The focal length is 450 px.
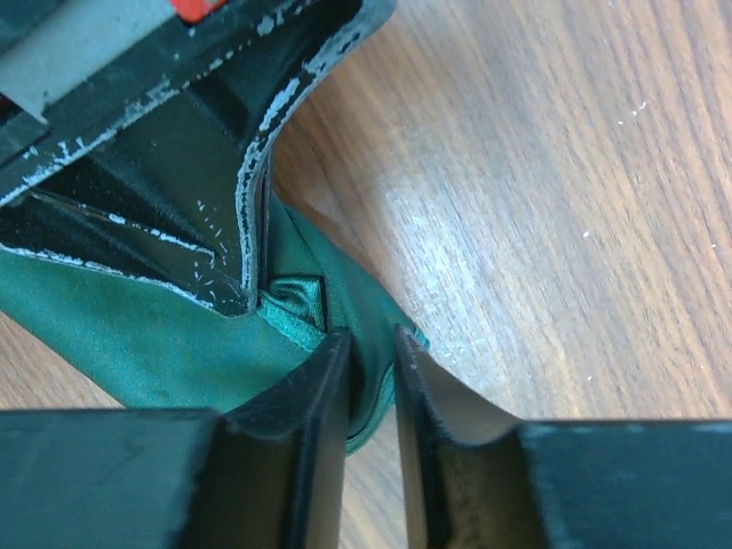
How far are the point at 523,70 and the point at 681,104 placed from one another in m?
0.062

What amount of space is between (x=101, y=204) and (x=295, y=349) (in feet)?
0.265

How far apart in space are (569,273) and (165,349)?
0.151 metres

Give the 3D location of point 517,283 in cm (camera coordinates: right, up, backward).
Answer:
(5.5, -0.1, -17.3)

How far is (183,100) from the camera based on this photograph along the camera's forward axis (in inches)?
3.14

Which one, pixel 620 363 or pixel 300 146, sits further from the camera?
pixel 620 363

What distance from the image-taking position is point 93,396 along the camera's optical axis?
0.562ft

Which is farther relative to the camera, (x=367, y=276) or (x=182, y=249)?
(x=367, y=276)

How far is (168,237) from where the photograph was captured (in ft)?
0.360

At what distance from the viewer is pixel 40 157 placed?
74 mm

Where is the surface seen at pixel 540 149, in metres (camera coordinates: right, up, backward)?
(0.061, 0.049, -0.165)

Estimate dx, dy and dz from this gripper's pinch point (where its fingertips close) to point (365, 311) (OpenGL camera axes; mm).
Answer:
(-2, 8, -7)

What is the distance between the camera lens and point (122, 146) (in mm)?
92

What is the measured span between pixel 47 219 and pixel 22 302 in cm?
6.2

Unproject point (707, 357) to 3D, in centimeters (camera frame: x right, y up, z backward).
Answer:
(13.7, -3.1, -18.4)

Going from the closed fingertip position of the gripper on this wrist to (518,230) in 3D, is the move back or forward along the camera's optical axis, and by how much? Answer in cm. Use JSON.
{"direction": "forward", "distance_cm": 2.1}

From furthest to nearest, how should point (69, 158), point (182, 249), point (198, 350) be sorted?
point (198, 350) → point (182, 249) → point (69, 158)

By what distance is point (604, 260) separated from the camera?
17.4cm

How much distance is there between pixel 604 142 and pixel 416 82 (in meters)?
0.073

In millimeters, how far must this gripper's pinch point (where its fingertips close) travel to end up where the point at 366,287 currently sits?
19

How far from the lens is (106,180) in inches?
3.82

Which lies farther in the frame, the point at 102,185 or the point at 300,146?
the point at 300,146

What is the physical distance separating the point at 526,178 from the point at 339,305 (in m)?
0.084

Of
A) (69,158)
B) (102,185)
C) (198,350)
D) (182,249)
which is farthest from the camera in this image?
(198,350)

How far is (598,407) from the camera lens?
0.184m

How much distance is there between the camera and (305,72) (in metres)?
0.065

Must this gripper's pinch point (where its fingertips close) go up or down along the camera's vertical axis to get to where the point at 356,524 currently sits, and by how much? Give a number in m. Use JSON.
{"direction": "down", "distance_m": 0.084}
